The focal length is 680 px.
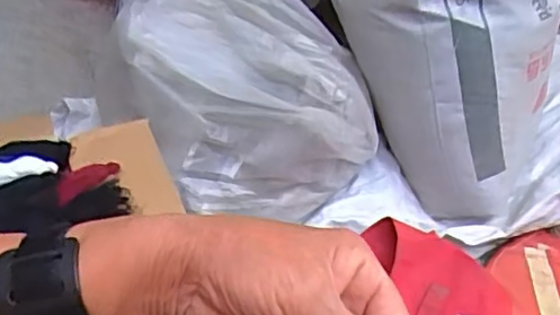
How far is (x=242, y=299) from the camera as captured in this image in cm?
28.7

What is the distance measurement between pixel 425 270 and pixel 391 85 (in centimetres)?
25.1

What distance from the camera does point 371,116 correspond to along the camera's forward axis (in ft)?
3.104

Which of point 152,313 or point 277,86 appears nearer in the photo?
point 152,313

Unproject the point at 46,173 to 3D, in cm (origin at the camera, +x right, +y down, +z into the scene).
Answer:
(-25.0, 1.7, 74.7)

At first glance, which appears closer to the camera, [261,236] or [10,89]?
[261,236]

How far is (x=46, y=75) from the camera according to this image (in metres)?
1.186

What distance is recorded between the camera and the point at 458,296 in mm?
870

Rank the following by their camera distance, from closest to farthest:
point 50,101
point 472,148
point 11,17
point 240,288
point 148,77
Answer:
point 240,288
point 148,77
point 472,148
point 50,101
point 11,17

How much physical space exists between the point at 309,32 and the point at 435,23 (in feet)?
0.560

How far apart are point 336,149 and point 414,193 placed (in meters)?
0.186

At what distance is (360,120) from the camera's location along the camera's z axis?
925mm

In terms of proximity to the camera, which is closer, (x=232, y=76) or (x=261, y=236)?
(x=261, y=236)

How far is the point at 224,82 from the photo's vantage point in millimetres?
865

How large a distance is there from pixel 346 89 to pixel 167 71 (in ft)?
0.780

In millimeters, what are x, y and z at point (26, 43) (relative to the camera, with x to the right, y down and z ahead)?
(-453, -203, 1255)

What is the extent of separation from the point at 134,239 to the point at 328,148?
1.920 ft

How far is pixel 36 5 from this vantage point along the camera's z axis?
1.320 meters

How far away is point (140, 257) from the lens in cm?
31.0

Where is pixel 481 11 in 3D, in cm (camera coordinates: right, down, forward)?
(26.0, -18.7, 87.5)

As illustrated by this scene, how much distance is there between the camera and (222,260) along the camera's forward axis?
0.963 feet

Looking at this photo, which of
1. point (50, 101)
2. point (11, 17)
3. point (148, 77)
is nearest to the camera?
point (148, 77)

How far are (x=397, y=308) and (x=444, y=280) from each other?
0.596m
